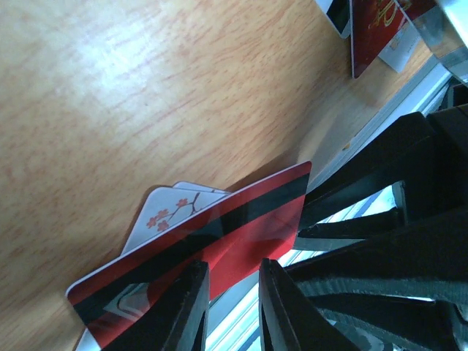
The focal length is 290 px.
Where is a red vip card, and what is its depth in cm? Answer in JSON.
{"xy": [247, 227], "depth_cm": 10.5}
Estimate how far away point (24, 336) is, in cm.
6.4
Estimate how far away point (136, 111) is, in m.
0.06
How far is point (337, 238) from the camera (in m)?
0.14
